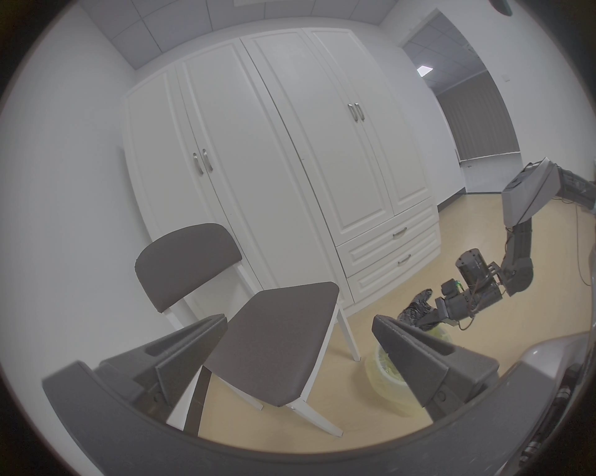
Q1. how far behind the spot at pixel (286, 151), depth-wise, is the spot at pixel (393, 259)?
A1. Approximately 19.4 cm.

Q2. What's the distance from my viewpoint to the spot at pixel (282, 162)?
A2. Depth: 66.6 cm.

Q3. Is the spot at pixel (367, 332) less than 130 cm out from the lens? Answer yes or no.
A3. yes

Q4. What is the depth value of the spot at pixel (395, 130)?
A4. Looks like 73.6 cm.

